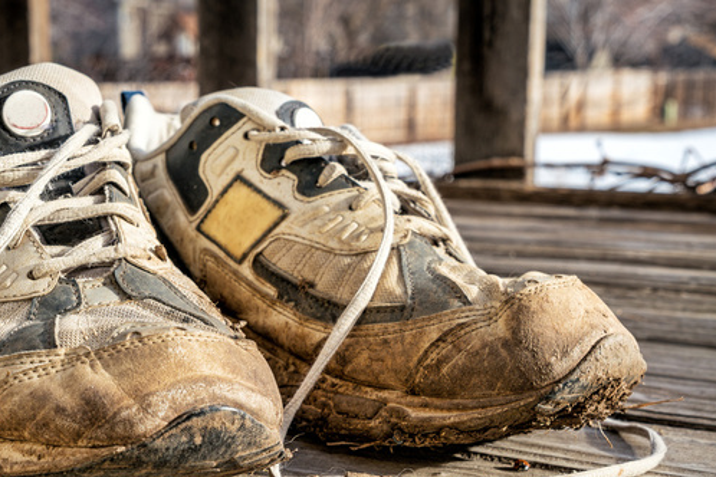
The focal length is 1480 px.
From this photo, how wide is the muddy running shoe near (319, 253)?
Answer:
A gripper closing on the muddy running shoe near (319, 253) needs an opening of about 9.3 cm.
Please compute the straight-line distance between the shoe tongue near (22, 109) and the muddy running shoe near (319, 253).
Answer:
Measured point to point, the shoe tongue near (22, 109) and the muddy running shoe near (319, 253) are 11.4 cm apart.
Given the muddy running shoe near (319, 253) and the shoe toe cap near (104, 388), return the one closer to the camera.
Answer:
Between the muddy running shoe near (319, 253) and the shoe toe cap near (104, 388), the one that comes first in depth is the shoe toe cap.
